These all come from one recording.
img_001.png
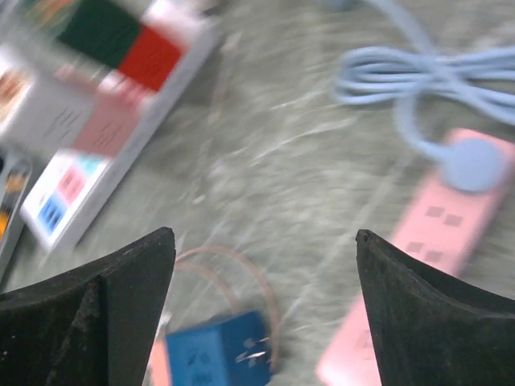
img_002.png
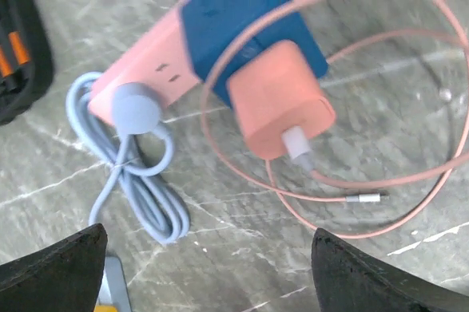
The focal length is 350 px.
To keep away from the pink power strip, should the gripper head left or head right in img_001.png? Left.
